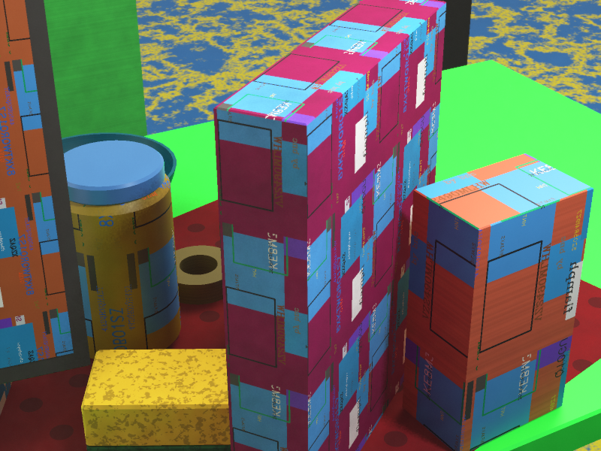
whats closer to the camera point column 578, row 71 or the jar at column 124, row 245 the jar at column 124, row 245
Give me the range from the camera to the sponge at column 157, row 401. ~691 mm
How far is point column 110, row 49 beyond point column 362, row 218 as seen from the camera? ~1479 mm
